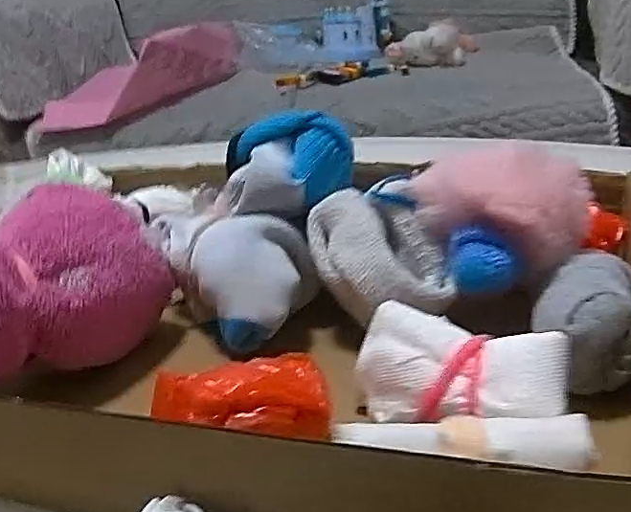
distance from camera to the point at x=571, y=294 in m? Answer in JSON. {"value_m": 0.232}
Say how far the point at x=493, y=431 is from the point at x=404, y=112. Measure in m. Answer in JSON. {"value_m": 1.083}
Let me know how far beyond the point at x=261, y=224 the point at x=404, y=112 sits along the viewing direction. Measure in m. Answer in JSON. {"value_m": 0.940}
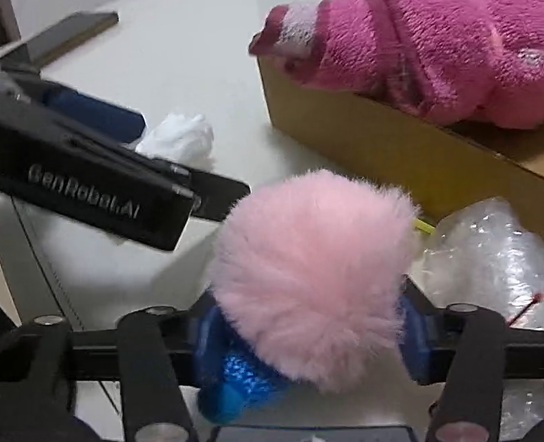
distance from camera to the point at x=367, y=340 in m? Answer in JSON. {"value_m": 0.114}
Say how far the point at x=90, y=247 is from the point at x=427, y=377. Measure in m. Answer in JSON. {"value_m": 0.164}
Let me know how far beyond the point at x=90, y=247 the point at x=254, y=3 sits along the viewing direction. Measure in m. Answer in JSON. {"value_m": 0.241}
